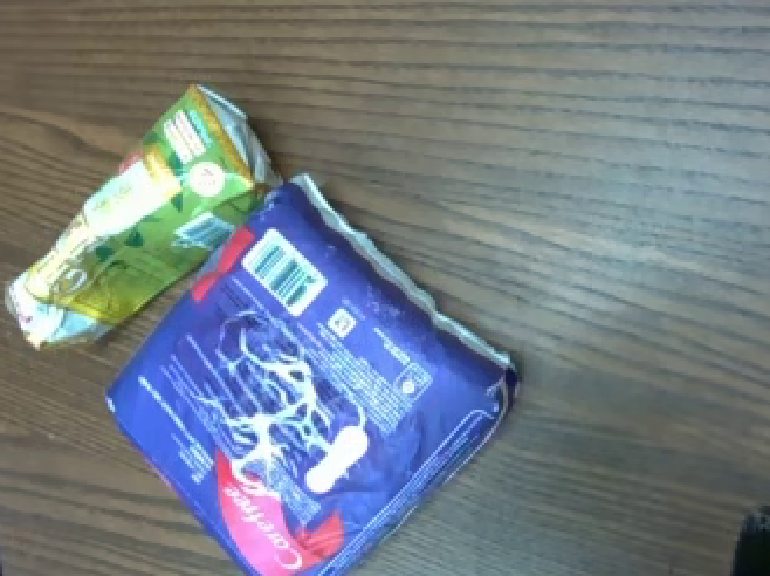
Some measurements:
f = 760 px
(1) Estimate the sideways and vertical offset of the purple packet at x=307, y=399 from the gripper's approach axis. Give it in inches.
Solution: Left by 0.8 inches; down by 3.6 inches.
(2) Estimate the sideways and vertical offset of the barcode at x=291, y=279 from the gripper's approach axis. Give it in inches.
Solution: Left by 1.1 inches; down by 2.1 inches.
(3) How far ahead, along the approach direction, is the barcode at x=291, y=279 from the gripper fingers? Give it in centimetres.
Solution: Roughly 19.0 centimetres.
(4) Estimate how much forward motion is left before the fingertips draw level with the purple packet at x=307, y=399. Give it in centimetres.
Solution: Roughly 16.5 centimetres.
